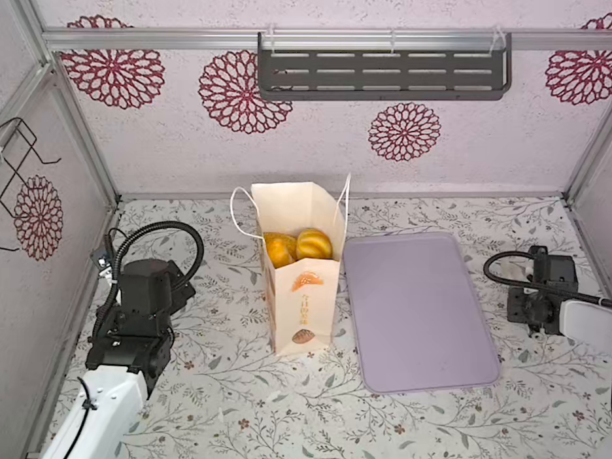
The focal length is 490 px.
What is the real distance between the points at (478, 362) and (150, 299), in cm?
63.7
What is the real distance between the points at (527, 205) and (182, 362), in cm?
89.6
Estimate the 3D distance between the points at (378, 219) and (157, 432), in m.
0.671
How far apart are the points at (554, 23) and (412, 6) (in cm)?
28.2
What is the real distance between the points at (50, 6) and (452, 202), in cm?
96.2
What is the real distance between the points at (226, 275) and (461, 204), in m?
0.605
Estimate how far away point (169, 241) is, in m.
1.152
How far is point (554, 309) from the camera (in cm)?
73.2
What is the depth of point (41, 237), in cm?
98.2
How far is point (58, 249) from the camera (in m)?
1.038
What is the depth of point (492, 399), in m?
0.906
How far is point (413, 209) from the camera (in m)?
1.215
